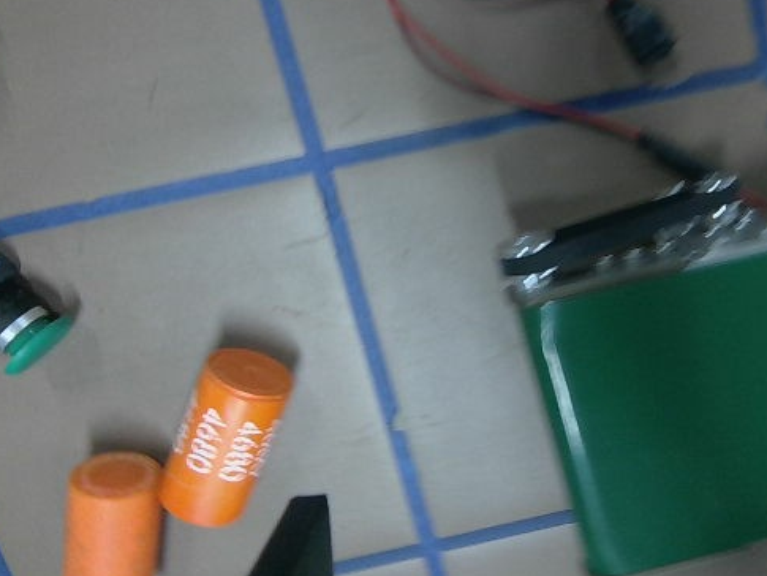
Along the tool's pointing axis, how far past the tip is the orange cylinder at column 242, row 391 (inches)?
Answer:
7.8
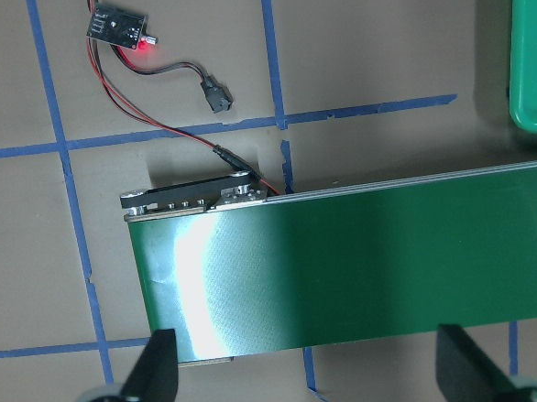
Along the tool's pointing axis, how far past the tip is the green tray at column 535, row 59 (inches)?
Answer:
11.7
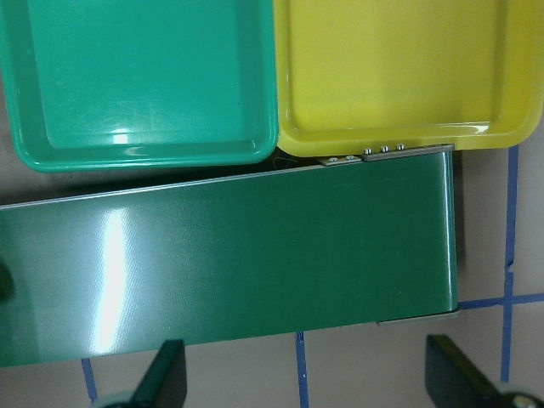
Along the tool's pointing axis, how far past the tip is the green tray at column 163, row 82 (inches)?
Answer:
9.5
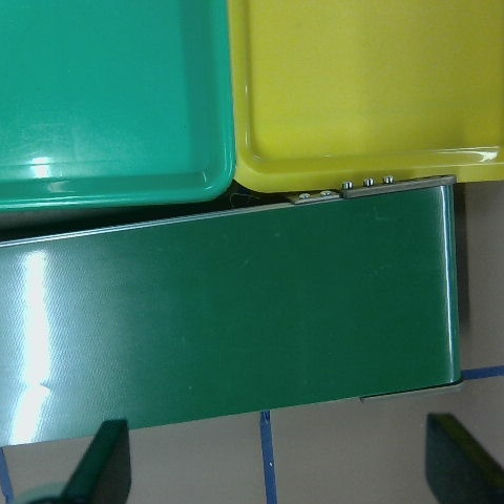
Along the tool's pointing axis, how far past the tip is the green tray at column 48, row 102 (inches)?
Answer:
9.2
